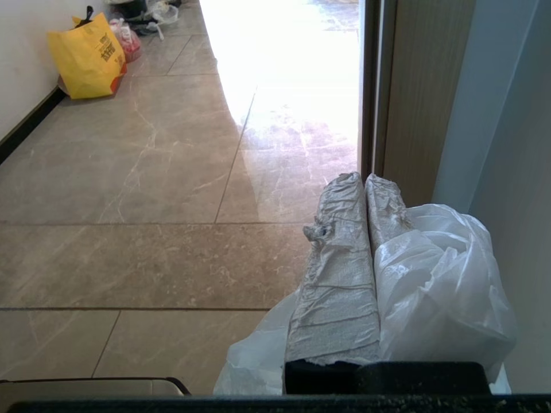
the bag at (88,55) real width ... 0.25 m
sensor-to-bag at (88,55) distance ... 1.37 m
